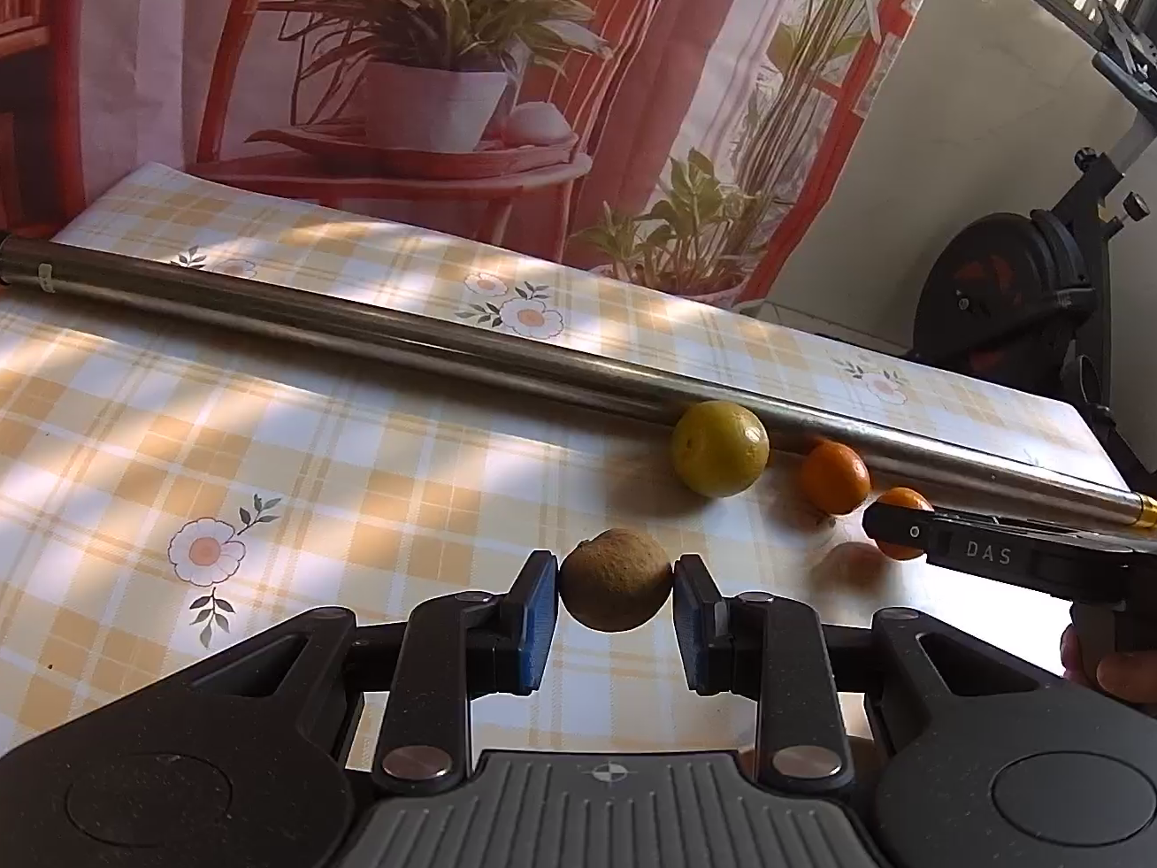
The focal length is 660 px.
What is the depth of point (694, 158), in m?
0.807
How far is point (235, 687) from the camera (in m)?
0.074
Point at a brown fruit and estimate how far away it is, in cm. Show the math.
Position in the image: (616, 580)
Edges: (596, 536), (638, 626)
Size in pixels = sqrt((638 - 596)^2 + (626 - 536)^2) = 99 px
Physical size ≈ 2.2 cm
Depth = focal length * physical size / size in pixels = 660 * 2.2 / 99 = 14.7 cm
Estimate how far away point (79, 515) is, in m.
0.200
